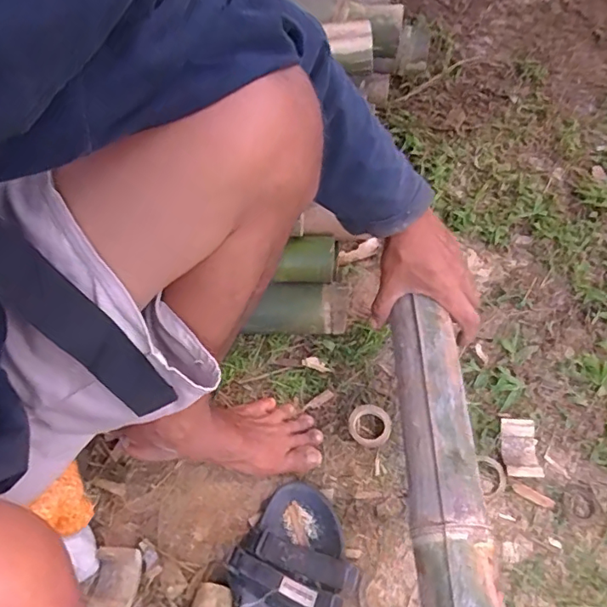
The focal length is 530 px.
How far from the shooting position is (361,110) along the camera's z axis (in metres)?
0.455

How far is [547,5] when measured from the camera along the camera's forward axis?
111.7cm

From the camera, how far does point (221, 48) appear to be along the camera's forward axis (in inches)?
11.04

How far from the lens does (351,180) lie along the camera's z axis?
494mm

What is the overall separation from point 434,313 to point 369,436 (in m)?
0.218

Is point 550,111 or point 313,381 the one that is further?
point 550,111

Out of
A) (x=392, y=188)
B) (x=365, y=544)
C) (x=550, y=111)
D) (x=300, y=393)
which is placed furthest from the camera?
(x=550, y=111)

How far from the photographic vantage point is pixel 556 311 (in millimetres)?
778

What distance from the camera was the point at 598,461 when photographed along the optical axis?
0.665 m

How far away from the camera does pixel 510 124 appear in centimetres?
94.7

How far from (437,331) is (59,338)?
1.201ft

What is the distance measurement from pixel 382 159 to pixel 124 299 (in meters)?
0.270

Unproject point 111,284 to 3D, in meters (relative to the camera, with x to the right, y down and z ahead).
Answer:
(-0.127, -0.013, 0.352)

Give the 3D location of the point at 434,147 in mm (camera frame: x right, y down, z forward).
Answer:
(230, -273, 929)

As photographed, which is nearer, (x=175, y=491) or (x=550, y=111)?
(x=175, y=491)

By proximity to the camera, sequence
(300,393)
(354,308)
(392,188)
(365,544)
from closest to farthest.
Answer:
(392,188) < (365,544) < (300,393) < (354,308)

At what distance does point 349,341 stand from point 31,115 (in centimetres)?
59.2

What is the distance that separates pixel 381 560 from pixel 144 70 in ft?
1.892

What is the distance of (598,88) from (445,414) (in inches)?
32.34

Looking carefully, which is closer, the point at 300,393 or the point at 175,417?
the point at 175,417

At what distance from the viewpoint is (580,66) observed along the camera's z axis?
102.5cm

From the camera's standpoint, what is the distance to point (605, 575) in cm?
59.3

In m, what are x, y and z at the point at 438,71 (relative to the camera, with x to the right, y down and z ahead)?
(0.262, -0.450, 1.029)
